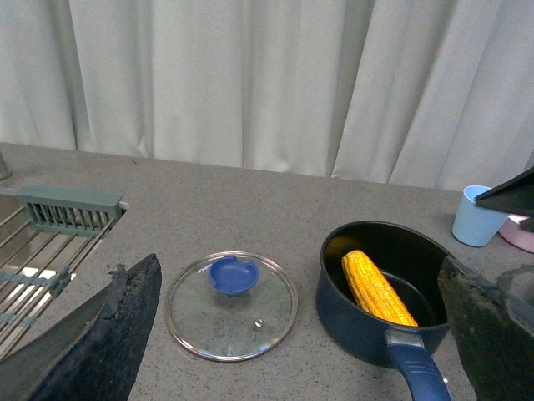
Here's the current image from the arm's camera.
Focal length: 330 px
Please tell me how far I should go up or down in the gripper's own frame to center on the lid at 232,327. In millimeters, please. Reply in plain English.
In the gripper's own frame, the vertical correction needed to align with the lid at 232,327 is 258 mm down.

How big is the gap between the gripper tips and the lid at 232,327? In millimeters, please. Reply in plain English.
The lid at 232,327 is 327 mm away.

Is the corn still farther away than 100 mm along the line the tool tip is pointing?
yes

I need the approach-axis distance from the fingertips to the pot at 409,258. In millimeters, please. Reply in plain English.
About 277 mm, forward only.

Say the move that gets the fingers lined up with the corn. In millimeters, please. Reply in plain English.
Move 113 mm to the right and 210 mm down to align with the corn.

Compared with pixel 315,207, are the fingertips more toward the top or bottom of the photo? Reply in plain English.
The fingertips are nearer the bottom of the photo than pixel 315,207.

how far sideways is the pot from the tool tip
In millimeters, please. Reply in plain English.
It's 185 mm to the right.

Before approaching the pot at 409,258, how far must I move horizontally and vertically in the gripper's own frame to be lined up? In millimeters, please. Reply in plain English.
To line the gripper up with the pot at 409,258 in its own frame, it should move 185 mm to the right and 221 mm down.

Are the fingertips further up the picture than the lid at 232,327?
Yes.

